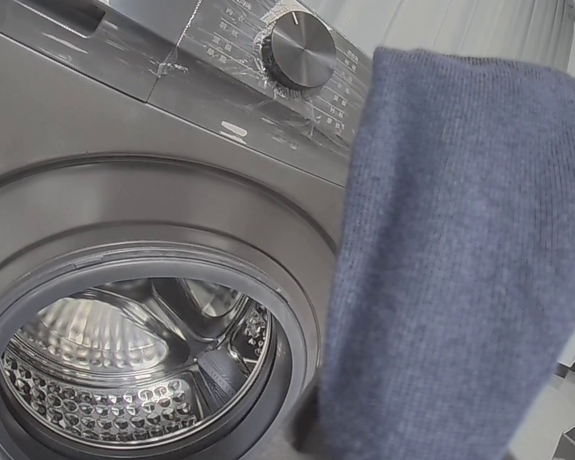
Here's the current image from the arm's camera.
measured distance the surface at (178, 140) to the surface at (171, 402) = 52.8 centimeters.
measured distance the surface at (234, 55) to the surface at (198, 413) = 57.2 centimeters.
measured distance the surface at (217, 176) to the surface at (103, 142) = 8.4 centimeters.
the surface at (234, 55) distance from lens = 20.4 centimeters.
